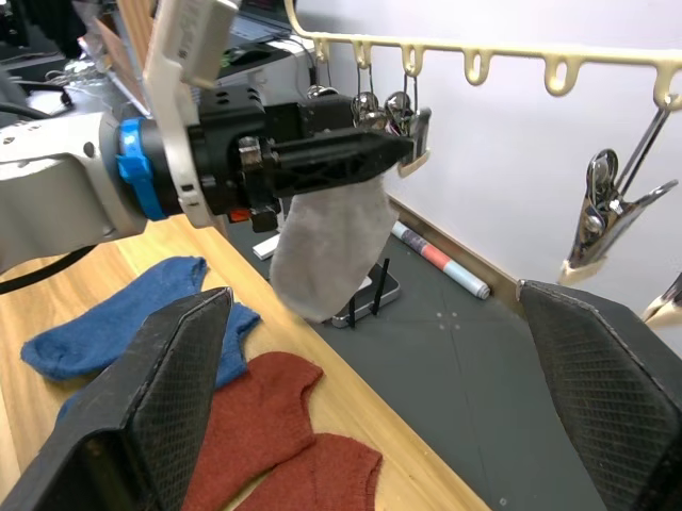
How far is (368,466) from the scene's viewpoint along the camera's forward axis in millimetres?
287

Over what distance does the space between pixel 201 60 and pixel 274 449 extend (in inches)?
10.09

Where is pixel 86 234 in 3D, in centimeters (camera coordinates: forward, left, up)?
(19.5, 12.0, 0.9)

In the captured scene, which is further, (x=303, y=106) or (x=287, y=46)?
(x=287, y=46)

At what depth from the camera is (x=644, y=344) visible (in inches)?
2.68

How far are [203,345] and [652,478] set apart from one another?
0.262 feet

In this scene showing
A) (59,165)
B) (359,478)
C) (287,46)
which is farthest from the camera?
(287,46)

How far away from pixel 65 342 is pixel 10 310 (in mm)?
101

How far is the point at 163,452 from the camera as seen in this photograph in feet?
0.214

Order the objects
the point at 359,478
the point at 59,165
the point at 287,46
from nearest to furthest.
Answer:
the point at 59,165
the point at 359,478
the point at 287,46

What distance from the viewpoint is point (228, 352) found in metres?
0.355

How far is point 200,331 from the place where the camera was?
0.273 ft

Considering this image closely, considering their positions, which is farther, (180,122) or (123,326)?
(123,326)

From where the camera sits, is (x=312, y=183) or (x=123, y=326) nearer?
(x=312, y=183)

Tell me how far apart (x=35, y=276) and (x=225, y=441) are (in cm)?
17.1

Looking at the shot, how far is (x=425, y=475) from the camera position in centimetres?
28.4

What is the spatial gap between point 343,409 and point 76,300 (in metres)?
0.295

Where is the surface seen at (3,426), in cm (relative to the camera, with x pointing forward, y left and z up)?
(32.3, 26.5, -13.6)

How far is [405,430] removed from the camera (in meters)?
0.306

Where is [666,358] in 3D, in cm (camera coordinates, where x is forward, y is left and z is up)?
(6.6, -5.2, -1.7)

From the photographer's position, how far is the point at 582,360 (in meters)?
0.077

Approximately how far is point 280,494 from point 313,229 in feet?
0.596

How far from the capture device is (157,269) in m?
0.439
